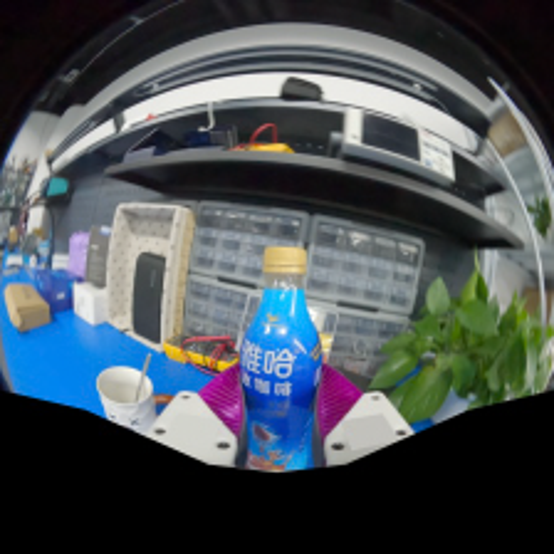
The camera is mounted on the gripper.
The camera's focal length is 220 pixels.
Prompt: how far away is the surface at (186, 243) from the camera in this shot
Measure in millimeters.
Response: 484 millimeters.

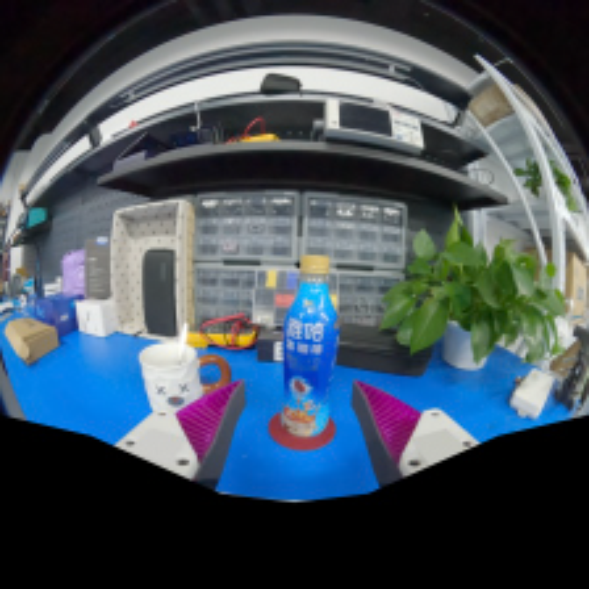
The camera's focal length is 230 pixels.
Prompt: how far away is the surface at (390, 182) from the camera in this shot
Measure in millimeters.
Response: 561 millimeters.

